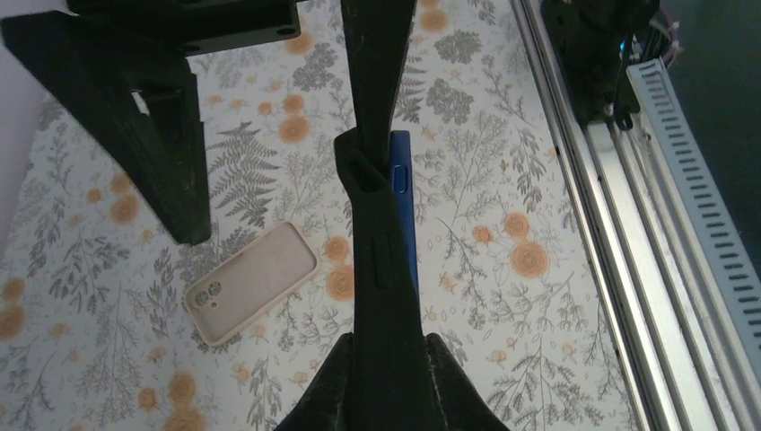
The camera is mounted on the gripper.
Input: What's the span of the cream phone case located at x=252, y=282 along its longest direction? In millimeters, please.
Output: 151
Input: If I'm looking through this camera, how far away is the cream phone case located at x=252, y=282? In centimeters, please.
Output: 44.1
